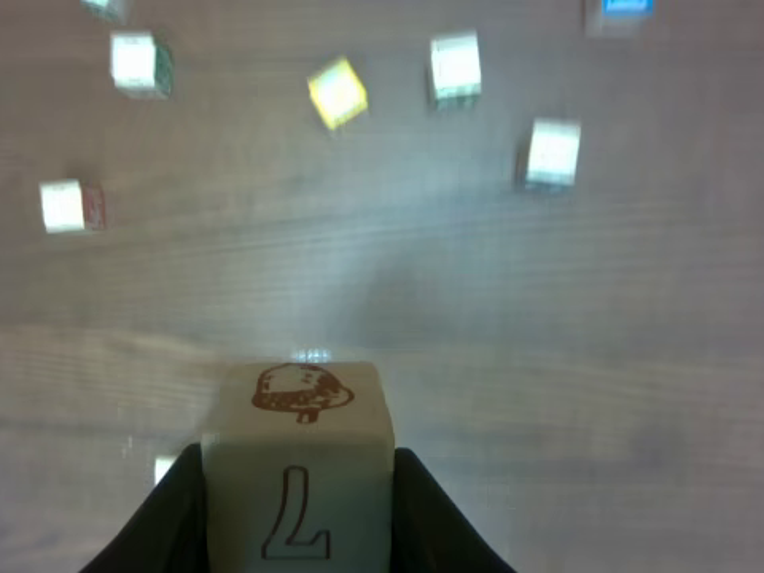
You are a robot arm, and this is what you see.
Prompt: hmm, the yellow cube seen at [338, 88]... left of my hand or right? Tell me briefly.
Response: Right, that's it.

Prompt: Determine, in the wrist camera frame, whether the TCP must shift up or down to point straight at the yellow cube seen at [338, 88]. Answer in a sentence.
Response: Move up in the image.

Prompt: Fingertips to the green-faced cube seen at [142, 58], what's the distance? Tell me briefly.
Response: Close to 34.9cm.

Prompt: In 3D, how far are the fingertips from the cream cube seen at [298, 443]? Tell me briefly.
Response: Something like 1.7cm.

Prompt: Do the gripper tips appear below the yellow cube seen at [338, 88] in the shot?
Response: Yes.

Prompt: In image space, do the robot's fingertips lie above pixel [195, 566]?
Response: Yes.

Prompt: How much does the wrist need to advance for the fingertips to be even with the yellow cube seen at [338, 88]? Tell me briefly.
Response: Estimated 29.1cm.

